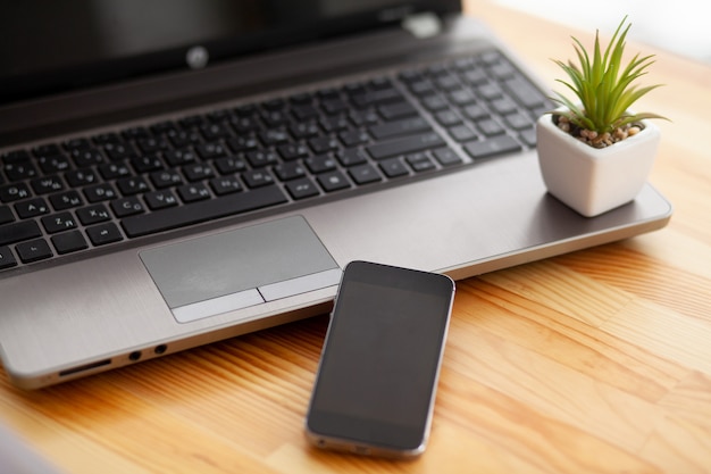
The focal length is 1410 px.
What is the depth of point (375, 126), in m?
0.929
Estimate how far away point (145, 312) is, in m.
0.782
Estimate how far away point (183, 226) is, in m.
0.841
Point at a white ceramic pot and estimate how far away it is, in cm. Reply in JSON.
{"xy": [594, 167], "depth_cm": 83.2}
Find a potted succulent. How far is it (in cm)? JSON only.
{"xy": [597, 131], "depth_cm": 84.1}
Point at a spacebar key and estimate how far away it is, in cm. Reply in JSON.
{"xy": [202, 211], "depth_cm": 84.8}
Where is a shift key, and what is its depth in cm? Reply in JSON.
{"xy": [406, 146], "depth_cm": 91.2}
